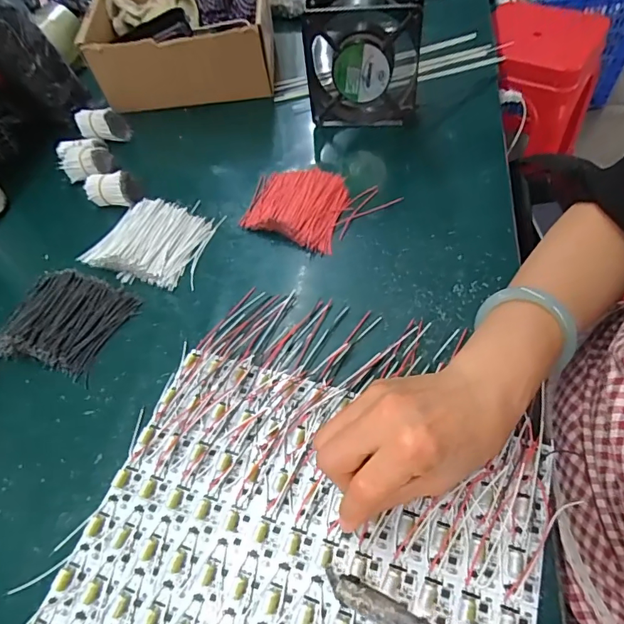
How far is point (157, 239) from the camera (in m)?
0.433
